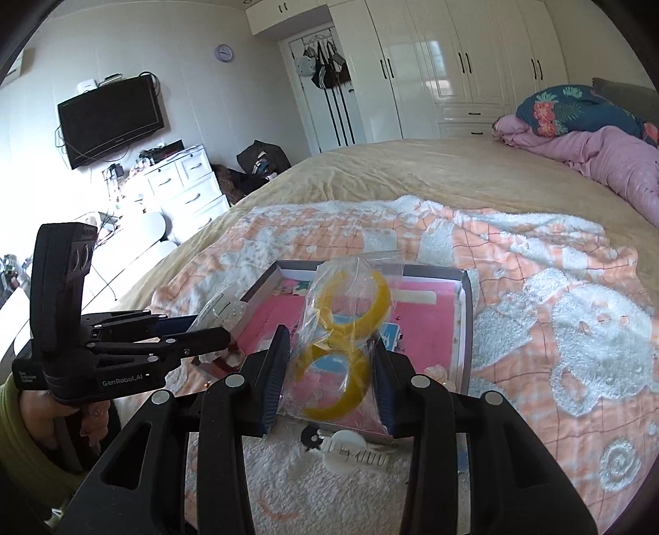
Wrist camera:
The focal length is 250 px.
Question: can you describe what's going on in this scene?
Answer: a black gripper is holding a clear plastic bag with something yellow and curved inside, just above a shallow pink-lined box on a bed. another handheld gripper is on the left, held by someone in a green sleeve. behind the bed there's a wall-mounted tv, white drawers and tall white cupboards.

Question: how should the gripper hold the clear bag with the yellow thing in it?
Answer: gently pinch it from both sides

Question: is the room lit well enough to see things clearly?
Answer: yes, it's bright and most things are easy to make out, though the window side on the left looks a bit washed out.

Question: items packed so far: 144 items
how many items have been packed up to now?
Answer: 144 items have been packed so far.

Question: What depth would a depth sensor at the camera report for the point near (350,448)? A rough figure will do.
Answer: 7 inches.

